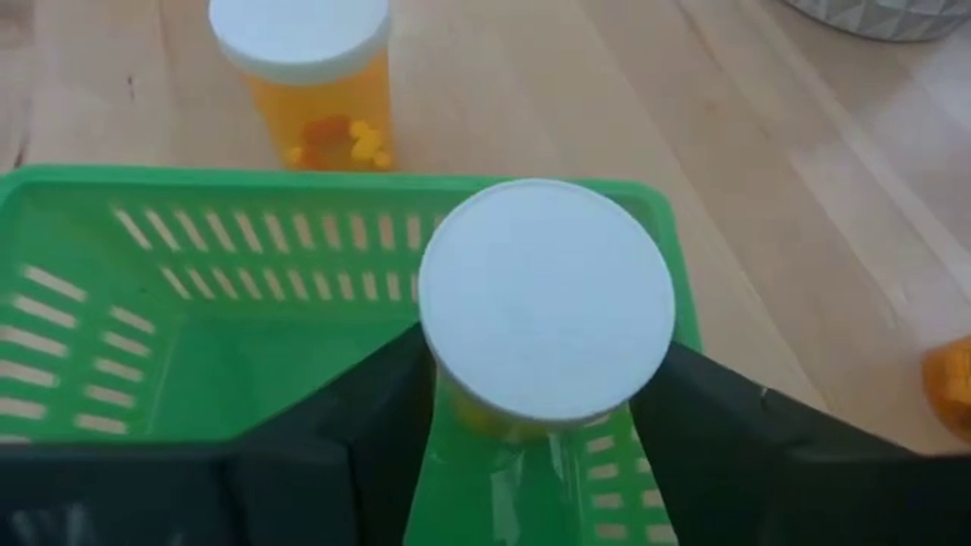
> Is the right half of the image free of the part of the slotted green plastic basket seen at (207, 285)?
yes
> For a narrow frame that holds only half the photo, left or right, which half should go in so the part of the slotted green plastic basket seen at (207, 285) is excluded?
right
